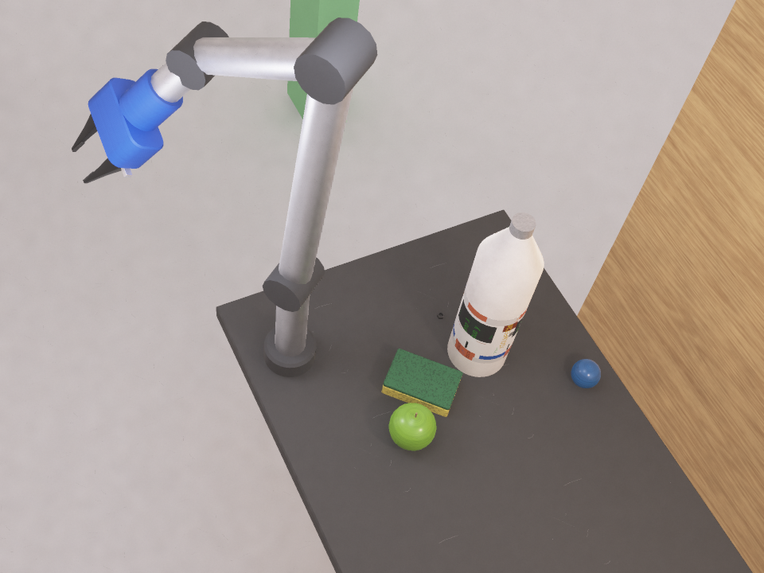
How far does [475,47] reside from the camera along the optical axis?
119.24 inches

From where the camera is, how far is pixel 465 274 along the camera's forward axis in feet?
5.006

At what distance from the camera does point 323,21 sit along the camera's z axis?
242.9 centimetres

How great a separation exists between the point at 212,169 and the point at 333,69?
1.804 meters

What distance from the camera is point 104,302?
2.371m

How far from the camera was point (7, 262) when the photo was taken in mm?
2407

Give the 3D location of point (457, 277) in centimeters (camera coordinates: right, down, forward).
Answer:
(11.7, -1.4, 152.1)

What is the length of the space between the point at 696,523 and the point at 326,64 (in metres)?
0.837

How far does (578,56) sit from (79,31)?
4.978ft

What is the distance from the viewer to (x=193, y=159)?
2.655 meters

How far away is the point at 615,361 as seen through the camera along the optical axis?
2.083 metres

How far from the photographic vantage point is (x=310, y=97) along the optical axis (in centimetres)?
95.1

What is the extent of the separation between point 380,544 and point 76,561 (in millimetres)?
1005

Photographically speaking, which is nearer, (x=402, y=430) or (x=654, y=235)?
(x=402, y=430)

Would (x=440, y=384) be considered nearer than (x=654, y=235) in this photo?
Yes

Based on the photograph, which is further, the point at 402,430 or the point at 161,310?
the point at 161,310

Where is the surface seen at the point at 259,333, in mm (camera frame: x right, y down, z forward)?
(-178, 69, 1426)

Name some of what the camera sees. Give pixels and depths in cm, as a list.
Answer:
- ball [586,373]: 140.1 cm
- bottle [496,298]: 125.7 cm
